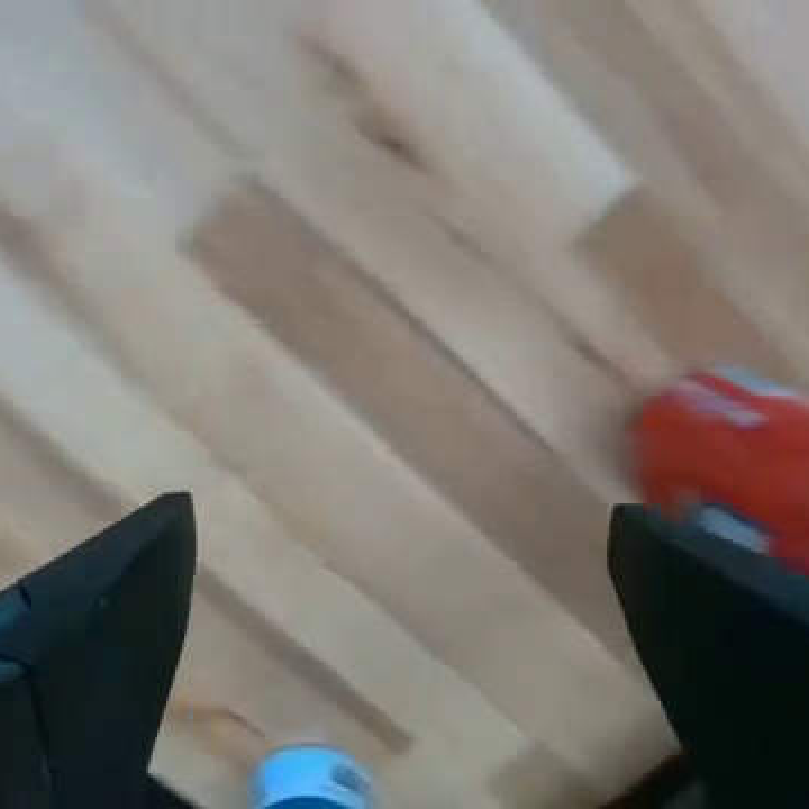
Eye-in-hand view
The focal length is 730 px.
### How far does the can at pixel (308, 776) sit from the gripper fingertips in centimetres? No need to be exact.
around 24 cm

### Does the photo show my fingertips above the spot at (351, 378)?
no

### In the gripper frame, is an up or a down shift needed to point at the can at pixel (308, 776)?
down

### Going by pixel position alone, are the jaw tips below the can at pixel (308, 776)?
no

